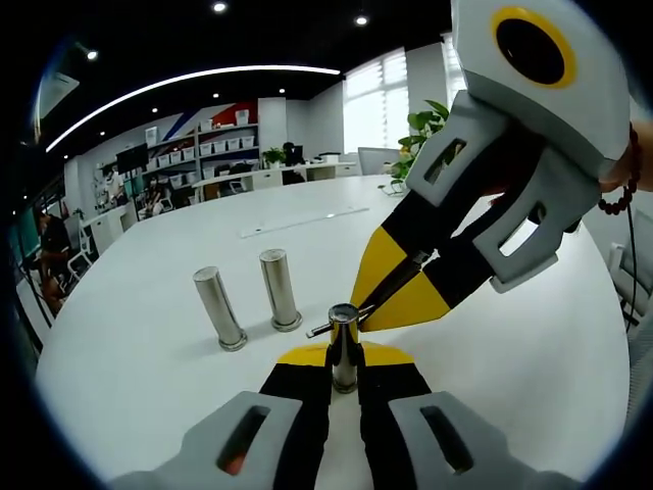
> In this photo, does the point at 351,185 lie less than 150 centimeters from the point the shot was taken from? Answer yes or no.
yes
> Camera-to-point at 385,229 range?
9.6 centimeters
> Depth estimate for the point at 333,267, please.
25.5 centimeters
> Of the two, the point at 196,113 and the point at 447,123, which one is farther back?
the point at 196,113
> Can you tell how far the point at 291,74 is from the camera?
371.9 centimeters
